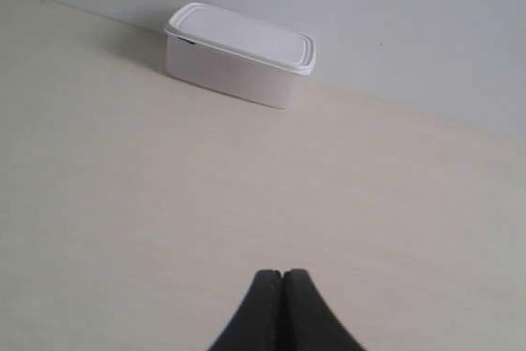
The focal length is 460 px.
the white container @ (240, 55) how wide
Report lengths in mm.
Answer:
171 millimetres
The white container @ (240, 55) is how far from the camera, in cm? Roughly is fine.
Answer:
55 centimetres
